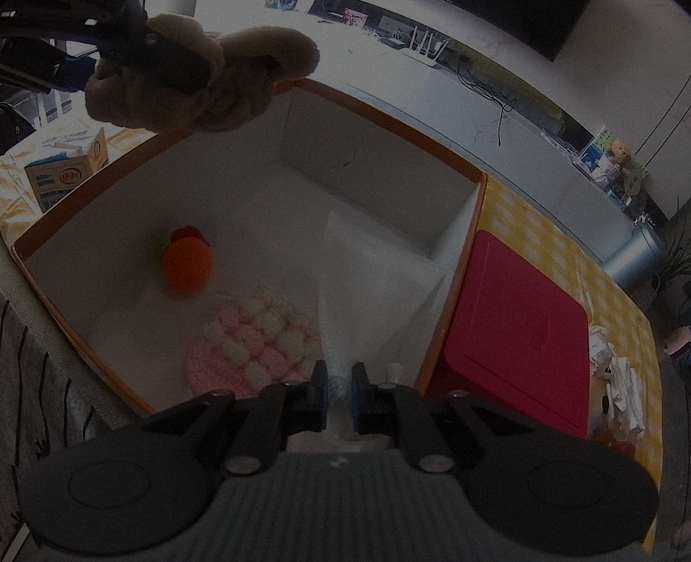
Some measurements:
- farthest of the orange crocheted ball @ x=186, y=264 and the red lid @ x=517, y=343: orange crocheted ball
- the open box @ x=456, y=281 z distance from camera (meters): 0.17
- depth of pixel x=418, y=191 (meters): 0.31
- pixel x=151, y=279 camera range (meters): 0.23
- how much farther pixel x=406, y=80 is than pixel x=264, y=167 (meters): 1.08
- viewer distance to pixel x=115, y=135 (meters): 0.31
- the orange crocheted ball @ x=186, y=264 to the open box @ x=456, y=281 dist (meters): 0.18
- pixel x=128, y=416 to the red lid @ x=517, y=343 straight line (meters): 0.25
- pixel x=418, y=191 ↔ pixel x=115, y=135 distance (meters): 0.38
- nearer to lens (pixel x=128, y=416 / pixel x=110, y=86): pixel x=110, y=86
